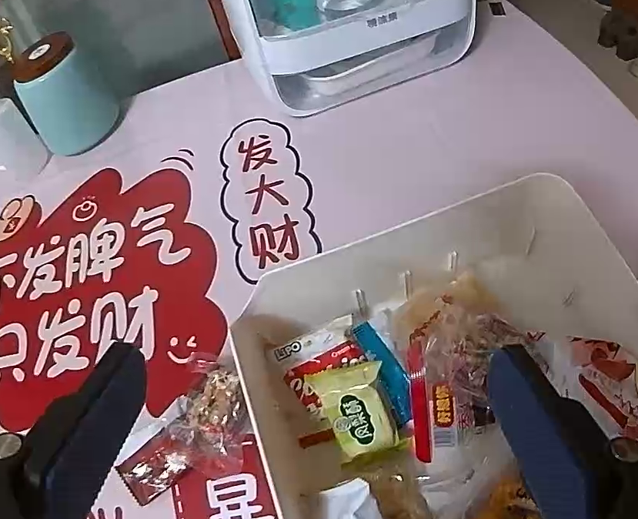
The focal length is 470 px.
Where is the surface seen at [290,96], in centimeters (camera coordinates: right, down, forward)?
(-2.9, -16.7, 46.7)

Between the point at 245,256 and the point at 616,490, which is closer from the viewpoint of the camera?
the point at 616,490

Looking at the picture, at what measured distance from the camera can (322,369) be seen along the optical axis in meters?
0.32

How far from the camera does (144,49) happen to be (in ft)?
1.92

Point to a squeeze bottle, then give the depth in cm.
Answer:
(4,135), 48.3 cm

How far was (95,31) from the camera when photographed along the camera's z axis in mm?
539

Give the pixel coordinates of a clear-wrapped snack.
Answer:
(217, 402)

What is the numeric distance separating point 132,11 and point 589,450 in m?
0.66

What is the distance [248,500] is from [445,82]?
456mm

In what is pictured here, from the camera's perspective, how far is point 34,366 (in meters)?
0.39

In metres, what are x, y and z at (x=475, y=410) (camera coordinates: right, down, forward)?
(0.101, 0.098, 0.283)

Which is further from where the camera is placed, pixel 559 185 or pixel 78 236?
pixel 78 236

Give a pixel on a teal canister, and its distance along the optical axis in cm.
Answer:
[65, 100], 47.8 cm

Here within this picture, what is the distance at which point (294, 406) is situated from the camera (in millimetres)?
310

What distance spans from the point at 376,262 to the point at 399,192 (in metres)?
0.13

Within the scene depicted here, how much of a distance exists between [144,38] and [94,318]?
398 millimetres

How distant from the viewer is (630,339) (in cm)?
25.7

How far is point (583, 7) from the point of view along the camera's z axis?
1.73m

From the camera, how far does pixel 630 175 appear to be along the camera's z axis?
0.38 m

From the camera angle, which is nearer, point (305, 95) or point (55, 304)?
point (55, 304)

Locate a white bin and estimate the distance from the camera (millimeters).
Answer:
(470, 208), 301 millimeters

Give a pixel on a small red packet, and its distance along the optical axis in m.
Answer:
[154, 471], 0.311 m

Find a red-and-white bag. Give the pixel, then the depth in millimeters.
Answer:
(623,386), 208 millimeters
